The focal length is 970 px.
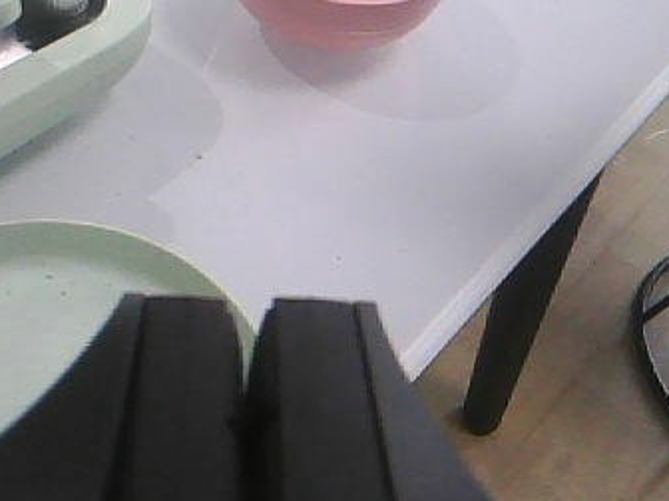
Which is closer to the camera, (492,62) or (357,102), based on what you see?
(357,102)

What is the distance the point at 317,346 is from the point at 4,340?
1.021ft

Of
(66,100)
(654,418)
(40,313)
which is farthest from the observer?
(654,418)

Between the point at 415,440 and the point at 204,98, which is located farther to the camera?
the point at 204,98

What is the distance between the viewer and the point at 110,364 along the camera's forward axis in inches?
3.84

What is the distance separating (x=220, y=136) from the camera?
486mm

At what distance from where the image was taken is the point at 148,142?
47.4 centimetres

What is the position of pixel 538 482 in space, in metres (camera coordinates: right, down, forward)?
(0.259, 0.294, 1.328)

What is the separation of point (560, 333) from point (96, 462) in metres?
1.454

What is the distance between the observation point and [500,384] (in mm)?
1216

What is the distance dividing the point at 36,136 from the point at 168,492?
41.1cm

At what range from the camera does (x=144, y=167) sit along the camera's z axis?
46.3cm

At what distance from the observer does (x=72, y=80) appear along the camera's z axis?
419 mm

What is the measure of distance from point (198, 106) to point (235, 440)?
16.60 inches

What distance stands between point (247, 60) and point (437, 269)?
0.163 meters

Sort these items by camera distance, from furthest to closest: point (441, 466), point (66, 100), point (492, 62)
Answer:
1. point (492, 62)
2. point (66, 100)
3. point (441, 466)

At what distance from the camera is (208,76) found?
514 mm

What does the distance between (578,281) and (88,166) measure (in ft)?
3.971

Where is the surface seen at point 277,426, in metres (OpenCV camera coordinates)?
(-0.005, 0.016, 0.090)

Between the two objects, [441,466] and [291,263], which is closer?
[441,466]

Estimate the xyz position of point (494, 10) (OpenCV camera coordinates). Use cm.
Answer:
(9.8, -14.6, 59.5)

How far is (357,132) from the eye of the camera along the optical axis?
505mm

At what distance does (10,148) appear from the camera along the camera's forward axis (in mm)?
416
